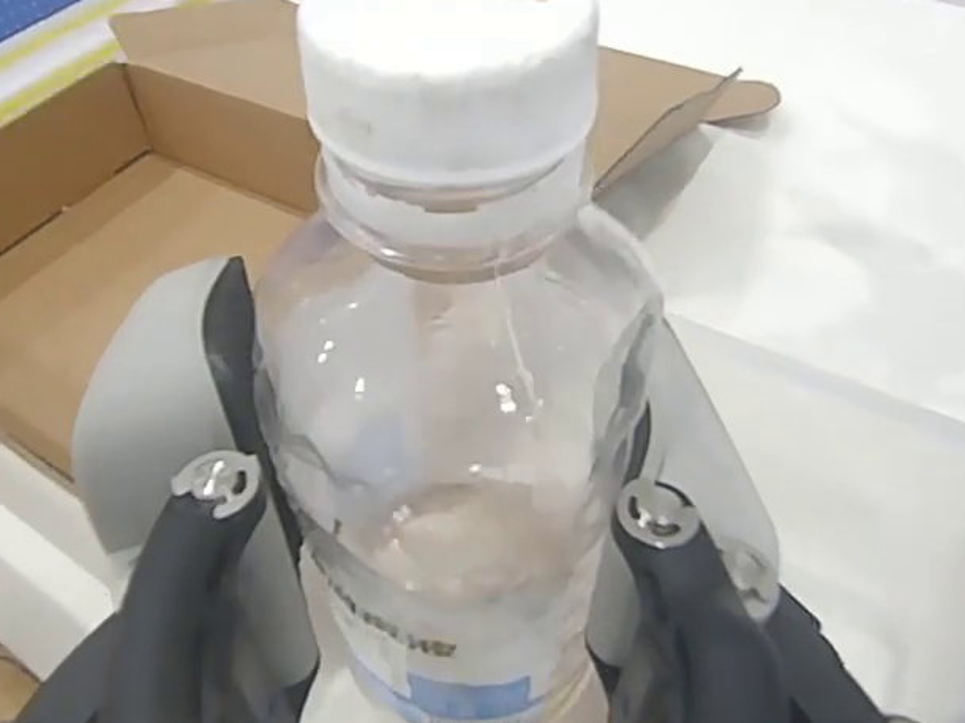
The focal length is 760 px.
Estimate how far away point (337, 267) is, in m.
0.100
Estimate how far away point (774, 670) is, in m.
0.076
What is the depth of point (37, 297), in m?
0.422
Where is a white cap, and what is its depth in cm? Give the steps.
Location: (431, 79)
Edges: (301, 63), (596, 89)
Size in pixels = sqrt((596 - 301)**2 + (89 - 63)**2) = 296 px
True size ~ 3.2 cm
Depth = focal length * true size / size in pixels = 760 * 3.2 / 296 = 8.2 cm
